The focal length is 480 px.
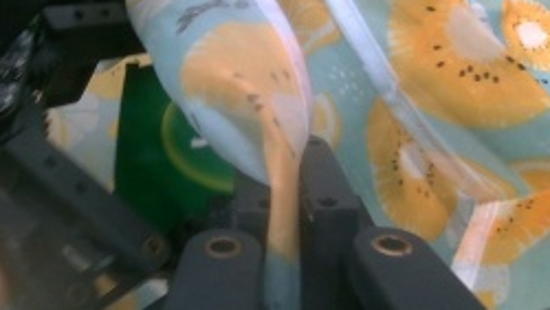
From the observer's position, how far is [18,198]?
0.379ft

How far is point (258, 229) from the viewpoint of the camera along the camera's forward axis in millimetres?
83

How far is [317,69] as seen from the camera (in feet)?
0.582

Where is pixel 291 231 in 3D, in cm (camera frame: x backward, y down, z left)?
(-8.7, 1.4, -0.3)

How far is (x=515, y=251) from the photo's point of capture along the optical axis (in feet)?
0.567

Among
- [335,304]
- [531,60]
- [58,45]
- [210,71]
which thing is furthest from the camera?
[531,60]

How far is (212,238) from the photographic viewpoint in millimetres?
74

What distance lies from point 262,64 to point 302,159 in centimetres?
2.5

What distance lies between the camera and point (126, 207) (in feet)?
0.352

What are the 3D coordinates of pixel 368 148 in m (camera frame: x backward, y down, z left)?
(-0.180, -0.003, -0.034)

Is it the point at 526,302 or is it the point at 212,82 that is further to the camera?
the point at 526,302

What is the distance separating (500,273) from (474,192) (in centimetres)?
2.9

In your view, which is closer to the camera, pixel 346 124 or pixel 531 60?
pixel 346 124

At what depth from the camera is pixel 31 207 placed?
0.116 meters

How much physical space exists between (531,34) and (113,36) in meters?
0.213

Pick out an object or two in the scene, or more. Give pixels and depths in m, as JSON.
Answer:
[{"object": "green box", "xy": [155, 152], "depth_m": 0.155}]

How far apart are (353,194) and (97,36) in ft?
0.360

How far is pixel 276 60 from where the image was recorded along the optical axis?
111 millimetres
